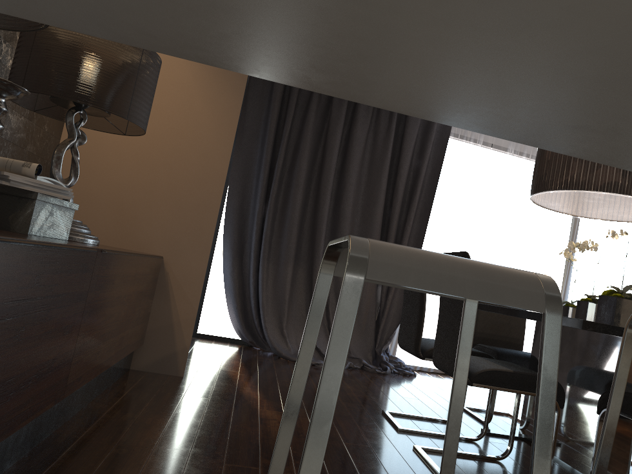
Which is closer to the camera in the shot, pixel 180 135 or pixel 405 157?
pixel 180 135

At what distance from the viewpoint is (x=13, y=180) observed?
2122 mm

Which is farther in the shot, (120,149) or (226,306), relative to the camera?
(226,306)

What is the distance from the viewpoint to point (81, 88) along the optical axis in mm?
2487

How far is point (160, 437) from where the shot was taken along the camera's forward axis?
231cm

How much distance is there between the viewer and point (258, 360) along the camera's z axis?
459cm

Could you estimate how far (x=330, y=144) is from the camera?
528 cm

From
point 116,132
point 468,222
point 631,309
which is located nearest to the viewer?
point 631,309

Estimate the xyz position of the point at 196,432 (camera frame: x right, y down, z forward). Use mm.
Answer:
(-498, 820, 2448)

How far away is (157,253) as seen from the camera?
139 inches

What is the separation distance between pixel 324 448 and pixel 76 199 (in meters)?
3.10

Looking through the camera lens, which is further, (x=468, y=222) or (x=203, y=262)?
(x=468, y=222)

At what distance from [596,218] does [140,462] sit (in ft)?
9.43

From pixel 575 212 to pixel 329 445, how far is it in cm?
205

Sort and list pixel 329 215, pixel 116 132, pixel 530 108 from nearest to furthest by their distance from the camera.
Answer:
pixel 530 108, pixel 116 132, pixel 329 215

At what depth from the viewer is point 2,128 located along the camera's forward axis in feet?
6.58

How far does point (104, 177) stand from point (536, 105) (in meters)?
3.28

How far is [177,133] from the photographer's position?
11.7 feet

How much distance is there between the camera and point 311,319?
115cm

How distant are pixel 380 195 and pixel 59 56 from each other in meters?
3.40

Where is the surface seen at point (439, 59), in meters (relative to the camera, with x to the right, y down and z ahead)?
(0.12, -0.18, 0.55)

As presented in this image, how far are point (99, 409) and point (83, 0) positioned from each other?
228 centimetres

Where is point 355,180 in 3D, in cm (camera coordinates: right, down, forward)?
(37, -54, 537)
